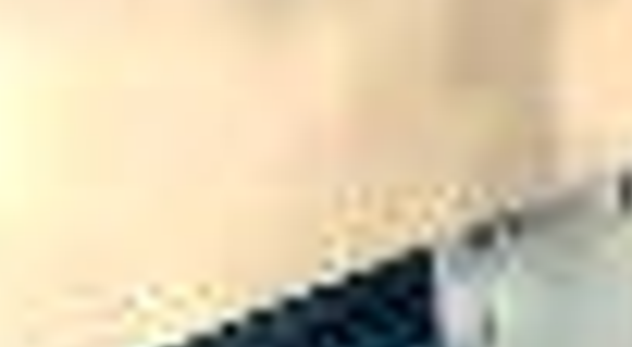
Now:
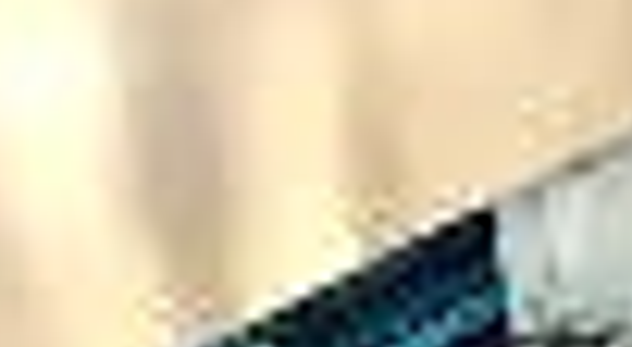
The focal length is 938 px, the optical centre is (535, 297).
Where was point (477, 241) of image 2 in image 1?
[416, 284]
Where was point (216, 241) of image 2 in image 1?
[154, 260]
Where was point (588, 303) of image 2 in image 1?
out of view
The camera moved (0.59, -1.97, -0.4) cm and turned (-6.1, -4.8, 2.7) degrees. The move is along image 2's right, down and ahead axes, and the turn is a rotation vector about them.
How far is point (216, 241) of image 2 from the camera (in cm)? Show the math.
Match in image 1: (154, 260)
Lens distortion: too large to triangulate
Estimated depth ≈ 30.4 cm
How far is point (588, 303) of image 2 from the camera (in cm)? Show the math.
Match in image 1: out of view, so can't triangulate
Estimated depth ≈ 45.5 cm
